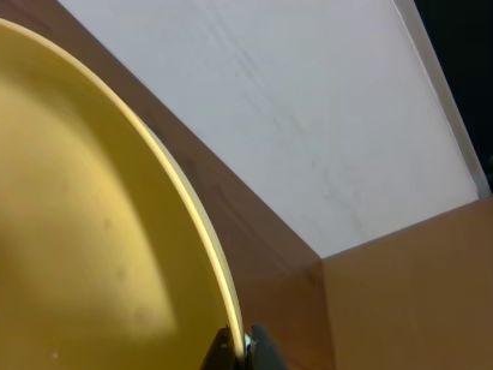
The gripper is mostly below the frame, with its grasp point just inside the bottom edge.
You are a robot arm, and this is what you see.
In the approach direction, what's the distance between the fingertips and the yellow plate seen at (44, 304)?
Roughly 3.3 centimeters.
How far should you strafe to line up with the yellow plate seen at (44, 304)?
6.2 centimeters to the left to line up with the yellow plate seen at (44, 304).
